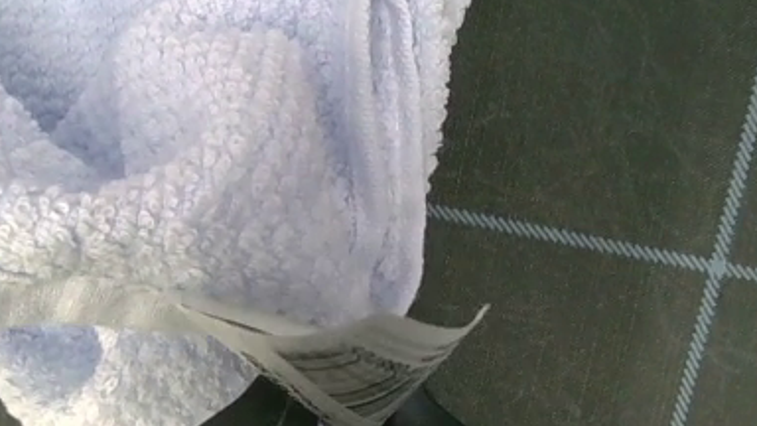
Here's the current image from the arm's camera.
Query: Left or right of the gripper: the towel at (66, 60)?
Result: left
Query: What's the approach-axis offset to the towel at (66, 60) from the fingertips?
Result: about 0.063 meters
